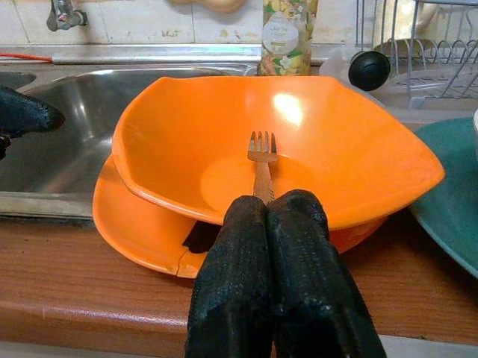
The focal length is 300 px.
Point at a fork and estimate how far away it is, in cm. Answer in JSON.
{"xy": [259, 154], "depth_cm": 24.1}
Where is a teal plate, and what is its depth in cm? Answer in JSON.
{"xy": [447, 210], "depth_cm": 19.3}
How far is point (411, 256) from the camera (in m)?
0.180
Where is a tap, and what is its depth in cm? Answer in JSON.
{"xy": [63, 18], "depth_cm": 55.9}
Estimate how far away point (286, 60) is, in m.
0.462
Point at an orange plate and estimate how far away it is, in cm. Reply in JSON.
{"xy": [181, 137], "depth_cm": 24.0}
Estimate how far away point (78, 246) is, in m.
0.198
